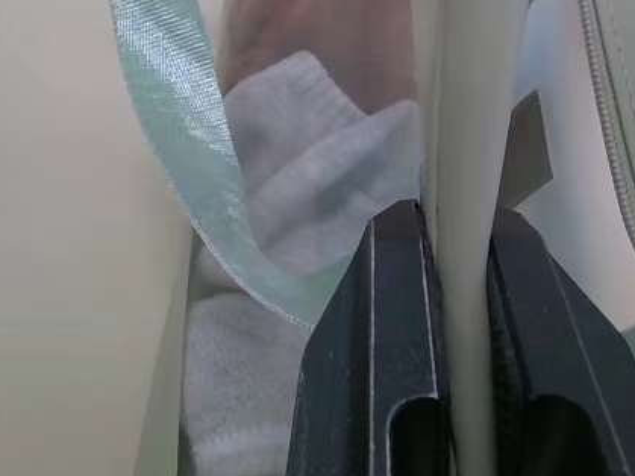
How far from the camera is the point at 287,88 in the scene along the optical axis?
0.166 metres

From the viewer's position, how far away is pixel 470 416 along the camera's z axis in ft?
0.211

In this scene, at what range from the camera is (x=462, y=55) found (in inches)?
2.99

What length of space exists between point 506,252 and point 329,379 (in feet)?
0.085

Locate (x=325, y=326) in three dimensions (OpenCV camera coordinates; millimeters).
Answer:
(1, 10, 67)

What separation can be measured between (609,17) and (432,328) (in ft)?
0.226

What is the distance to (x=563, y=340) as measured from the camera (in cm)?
6.0

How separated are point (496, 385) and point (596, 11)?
6.9cm

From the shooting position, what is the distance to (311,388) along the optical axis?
6.2cm

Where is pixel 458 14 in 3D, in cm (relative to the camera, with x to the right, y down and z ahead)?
(1.9, -3.0, 7.7)

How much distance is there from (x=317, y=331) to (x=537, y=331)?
24mm

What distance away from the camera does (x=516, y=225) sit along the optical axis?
0.075 meters

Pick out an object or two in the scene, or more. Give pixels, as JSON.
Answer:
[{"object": "pale mint strap", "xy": [172, 117]}]

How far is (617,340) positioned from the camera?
0.060m

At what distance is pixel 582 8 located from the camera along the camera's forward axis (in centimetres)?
9.6
